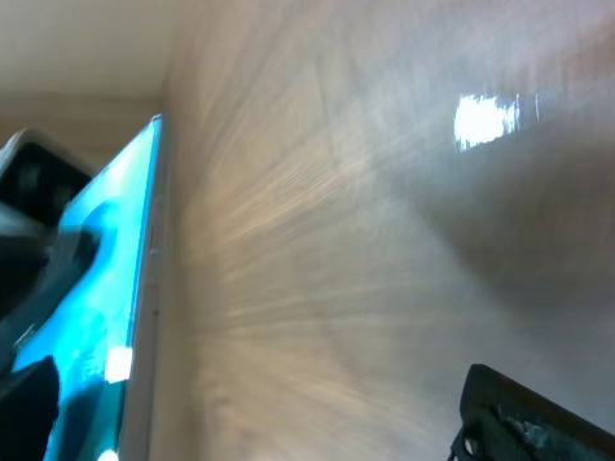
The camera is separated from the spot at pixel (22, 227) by 188 mm.
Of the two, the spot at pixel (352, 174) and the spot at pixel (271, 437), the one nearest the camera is the spot at pixel (352, 174).
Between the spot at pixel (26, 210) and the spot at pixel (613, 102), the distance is 241 mm.
